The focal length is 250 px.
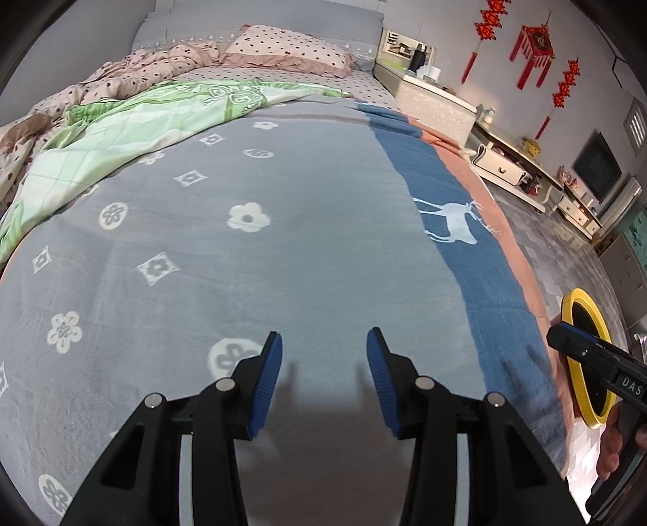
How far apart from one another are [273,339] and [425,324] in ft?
0.518

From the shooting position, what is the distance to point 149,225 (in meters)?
0.225

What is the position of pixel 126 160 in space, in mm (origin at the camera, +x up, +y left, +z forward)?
(185, 316, 272)

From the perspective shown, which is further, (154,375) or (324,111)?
(324,111)

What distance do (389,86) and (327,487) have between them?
1.463 meters

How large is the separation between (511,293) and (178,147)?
1.783 feet

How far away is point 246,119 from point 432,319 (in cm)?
48.6

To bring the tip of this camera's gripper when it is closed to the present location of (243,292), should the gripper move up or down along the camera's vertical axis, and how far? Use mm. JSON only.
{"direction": "up", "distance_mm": 21}

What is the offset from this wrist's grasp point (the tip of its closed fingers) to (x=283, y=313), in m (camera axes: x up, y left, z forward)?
(0.004, 0.032, 0.067)

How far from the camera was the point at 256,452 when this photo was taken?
0.419ft

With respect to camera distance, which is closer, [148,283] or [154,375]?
[154,375]

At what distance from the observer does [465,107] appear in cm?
89.4

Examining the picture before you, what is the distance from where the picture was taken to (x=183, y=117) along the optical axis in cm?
37.2

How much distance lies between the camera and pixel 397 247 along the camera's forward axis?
0.888 feet

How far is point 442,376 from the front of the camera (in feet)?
0.613

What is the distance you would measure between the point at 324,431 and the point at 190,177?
328mm

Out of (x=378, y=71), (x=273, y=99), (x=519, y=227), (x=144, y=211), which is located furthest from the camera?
(x=519, y=227)

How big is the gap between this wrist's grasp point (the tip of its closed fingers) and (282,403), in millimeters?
62

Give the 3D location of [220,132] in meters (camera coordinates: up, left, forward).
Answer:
(0.261, 0.187, 0.371)

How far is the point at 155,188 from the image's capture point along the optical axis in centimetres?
25.9

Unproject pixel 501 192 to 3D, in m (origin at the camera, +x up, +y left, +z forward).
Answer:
(0.772, -1.646, 1.777)

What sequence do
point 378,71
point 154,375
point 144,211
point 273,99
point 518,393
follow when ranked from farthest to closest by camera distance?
point 378,71, point 273,99, point 144,211, point 518,393, point 154,375

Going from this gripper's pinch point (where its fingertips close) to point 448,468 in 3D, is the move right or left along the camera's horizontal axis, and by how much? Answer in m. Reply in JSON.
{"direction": "right", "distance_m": 0.031}

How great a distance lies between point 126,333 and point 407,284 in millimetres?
267

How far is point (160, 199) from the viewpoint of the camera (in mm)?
250

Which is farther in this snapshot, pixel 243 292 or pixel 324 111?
pixel 324 111

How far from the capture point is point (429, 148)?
1.460 ft
